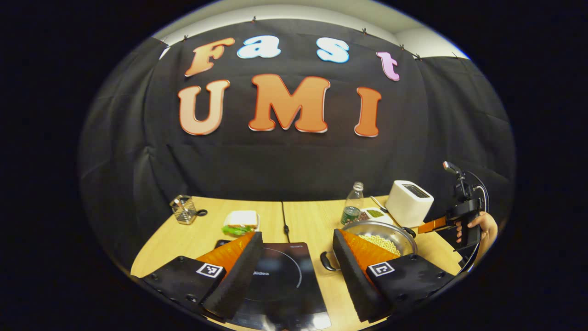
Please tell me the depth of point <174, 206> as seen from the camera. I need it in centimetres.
39.3 cm or so.

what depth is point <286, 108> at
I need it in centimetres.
Approximately 52.3 cm.

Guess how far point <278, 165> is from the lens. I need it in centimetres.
Point <278, 165> sits about 61.8 cm away.

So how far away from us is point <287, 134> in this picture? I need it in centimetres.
Roughly 56.8 cm from the viewpoint.

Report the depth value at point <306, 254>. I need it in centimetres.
The depth is 33.0 cm.

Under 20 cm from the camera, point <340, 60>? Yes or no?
no

